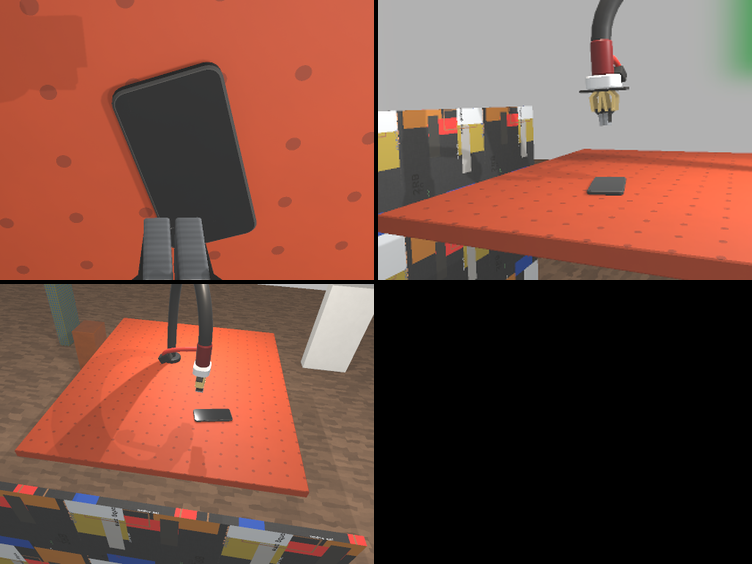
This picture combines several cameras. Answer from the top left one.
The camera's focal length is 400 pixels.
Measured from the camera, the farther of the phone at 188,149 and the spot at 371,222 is the spot at 371,222.
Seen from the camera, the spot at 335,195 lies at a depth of 31.1 centimeters.
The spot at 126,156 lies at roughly 27.1 centimeters from the camera.
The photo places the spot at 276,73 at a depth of 25.1 centimeters.
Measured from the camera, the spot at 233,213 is 29.9 centimeters away.
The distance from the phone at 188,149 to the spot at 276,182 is 7.6 centimeters.
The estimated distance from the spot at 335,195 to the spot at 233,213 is 7.8 centimeters.
